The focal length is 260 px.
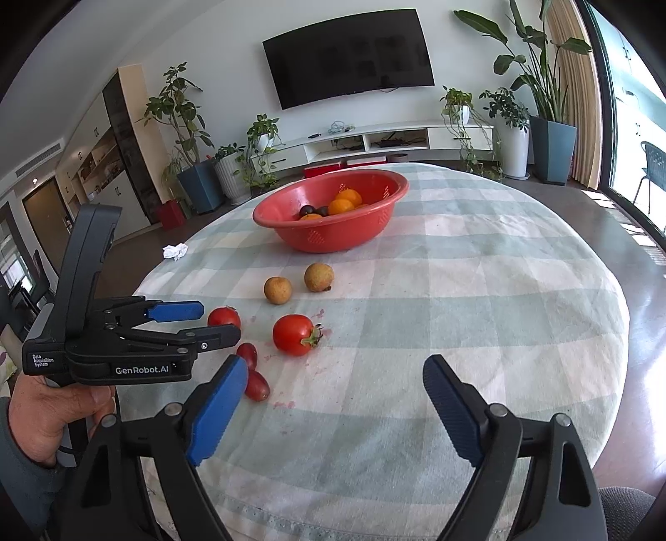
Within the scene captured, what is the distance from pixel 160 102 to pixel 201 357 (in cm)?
259.0

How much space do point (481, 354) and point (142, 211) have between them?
3861 millimetres

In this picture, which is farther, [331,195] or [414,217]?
[331,195]

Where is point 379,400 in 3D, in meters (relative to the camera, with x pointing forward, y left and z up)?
(0.150, -0.029, -0.070)

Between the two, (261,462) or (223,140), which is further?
(223,140)

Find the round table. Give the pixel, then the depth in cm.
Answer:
(520, 291), 18.2 cm

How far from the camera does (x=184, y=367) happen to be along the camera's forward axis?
129mm

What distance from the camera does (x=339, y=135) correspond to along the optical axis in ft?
5.75

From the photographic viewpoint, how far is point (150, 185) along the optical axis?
2389 mm

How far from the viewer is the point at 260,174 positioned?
2053 mm

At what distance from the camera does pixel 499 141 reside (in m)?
1.41

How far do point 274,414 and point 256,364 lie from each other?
4.7cm

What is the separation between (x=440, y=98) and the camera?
1.57 m

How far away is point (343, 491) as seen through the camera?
0.11 m

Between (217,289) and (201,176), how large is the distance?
2439 mm

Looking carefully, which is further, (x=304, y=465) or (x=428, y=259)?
(x=428, y=259)

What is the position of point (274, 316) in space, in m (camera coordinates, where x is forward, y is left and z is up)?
(0.235, 0.056, -0.025)

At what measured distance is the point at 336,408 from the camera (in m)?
0.15
